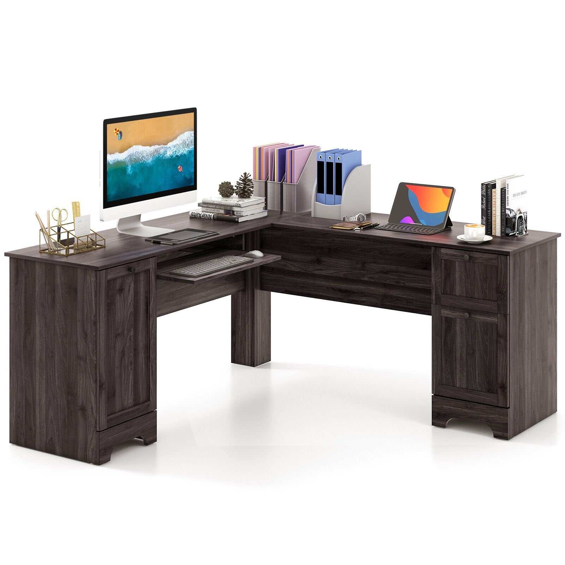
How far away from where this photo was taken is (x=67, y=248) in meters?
7.93

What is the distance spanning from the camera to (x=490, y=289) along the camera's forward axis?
26.9ft

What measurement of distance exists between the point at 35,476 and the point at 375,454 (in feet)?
5.12

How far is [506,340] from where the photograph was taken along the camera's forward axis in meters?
8.20

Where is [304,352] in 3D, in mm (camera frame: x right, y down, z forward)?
(135, 427, 10719)

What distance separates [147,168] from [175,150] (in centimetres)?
32

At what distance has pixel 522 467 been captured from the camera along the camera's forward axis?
788cm

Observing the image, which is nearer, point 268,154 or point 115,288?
point 115,288

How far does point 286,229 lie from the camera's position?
9.61 metres

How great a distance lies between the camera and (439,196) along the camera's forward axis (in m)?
9.06

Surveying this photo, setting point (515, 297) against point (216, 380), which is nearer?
point (515, 297)

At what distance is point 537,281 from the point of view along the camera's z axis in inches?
334

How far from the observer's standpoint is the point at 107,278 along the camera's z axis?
7707 millimetres

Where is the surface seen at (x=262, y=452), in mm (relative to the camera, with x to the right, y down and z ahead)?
(-93, 791, 8178)

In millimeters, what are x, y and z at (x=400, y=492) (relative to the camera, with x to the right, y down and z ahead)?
(503, 891, 7457)

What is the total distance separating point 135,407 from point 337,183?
6.87ft

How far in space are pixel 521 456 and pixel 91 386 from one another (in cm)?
199

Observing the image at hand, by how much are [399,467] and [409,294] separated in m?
1.44

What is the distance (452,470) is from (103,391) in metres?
1.59

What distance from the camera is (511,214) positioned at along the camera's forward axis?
8541 mm

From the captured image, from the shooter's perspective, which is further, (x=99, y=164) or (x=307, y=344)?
(x=307, y=344)
